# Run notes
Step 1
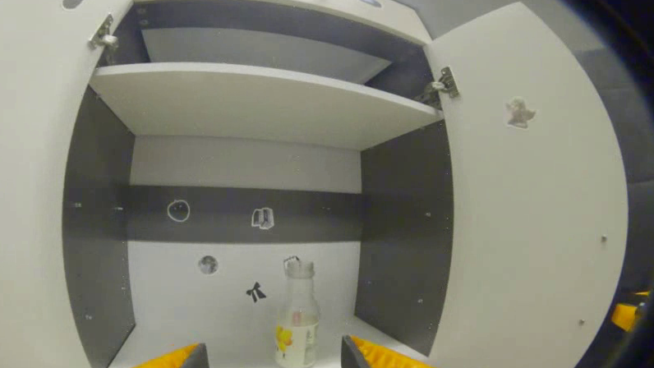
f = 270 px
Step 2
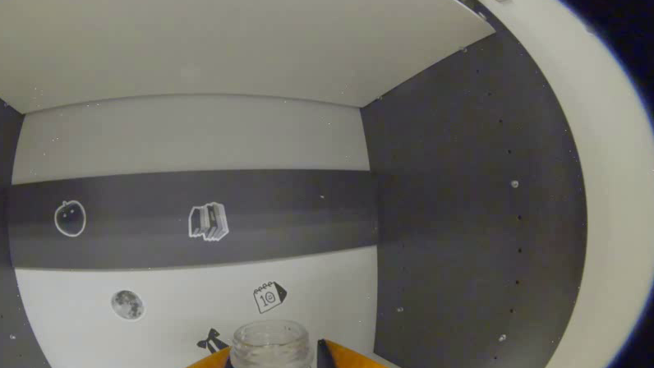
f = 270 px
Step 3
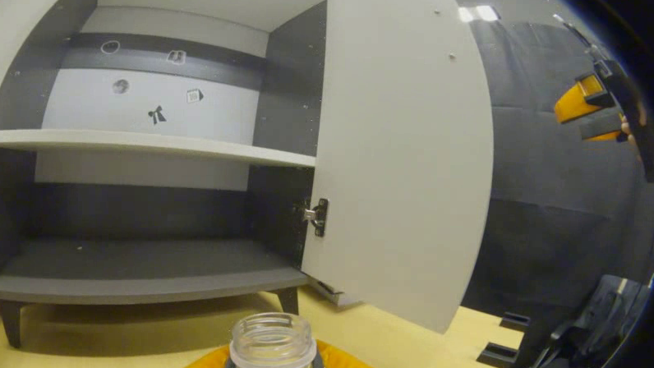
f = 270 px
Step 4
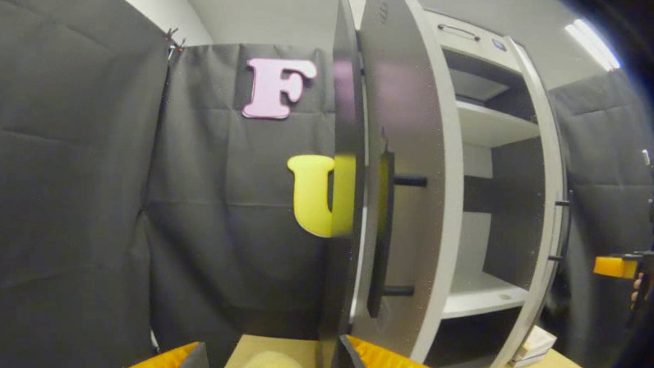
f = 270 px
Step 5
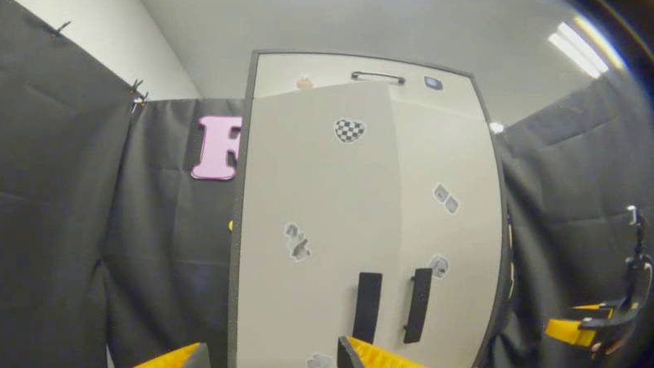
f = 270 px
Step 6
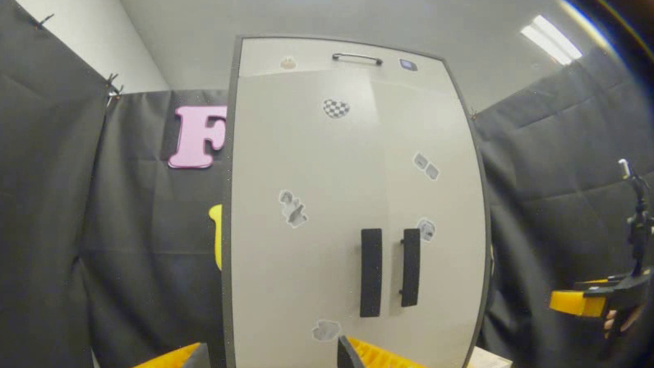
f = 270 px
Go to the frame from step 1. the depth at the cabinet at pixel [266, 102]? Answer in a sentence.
In camera coordinates, the cabinet at pixel [266, 102] has a depth of 0.368 m.
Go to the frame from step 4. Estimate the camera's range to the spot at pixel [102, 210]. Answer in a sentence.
Measured from the camera, the spot at pixel [102, 210] is 0.537 m away.
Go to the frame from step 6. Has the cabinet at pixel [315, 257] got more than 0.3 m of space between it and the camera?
yep
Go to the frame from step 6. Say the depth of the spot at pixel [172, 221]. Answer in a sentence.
Measured from the camera, the spot at pixel [172, 221] is 0.811 m away.
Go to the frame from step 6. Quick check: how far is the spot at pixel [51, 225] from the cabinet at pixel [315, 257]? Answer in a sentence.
The distance from the spot at pixel [51, 225] to the cabinet at pixel [315, 257] is 0.847 m.
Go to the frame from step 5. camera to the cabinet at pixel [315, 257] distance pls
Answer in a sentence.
Along the camera's viewing axis, the cabinet at pixel [315, 257] is 0.378 m out.
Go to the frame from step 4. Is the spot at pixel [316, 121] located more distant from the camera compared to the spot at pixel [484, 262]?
yep
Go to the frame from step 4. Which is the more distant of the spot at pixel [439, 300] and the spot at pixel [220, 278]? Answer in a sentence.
Between the spot at pixel [439, 300] and the spot at pixel [220, 278], the more distant from the lens is the spot at pixel [220, 278].
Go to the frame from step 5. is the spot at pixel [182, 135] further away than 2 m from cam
nope
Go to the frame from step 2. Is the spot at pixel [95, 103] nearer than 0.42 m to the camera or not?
yep
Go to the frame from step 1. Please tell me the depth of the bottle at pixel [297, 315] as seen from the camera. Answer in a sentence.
The distance from the camera to the bottle at pixel [297, 315] is 0.310 m.
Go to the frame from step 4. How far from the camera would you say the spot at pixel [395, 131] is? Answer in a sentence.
The picture puts the spot at pixel [395, 131] at a depth of 0.298 m.
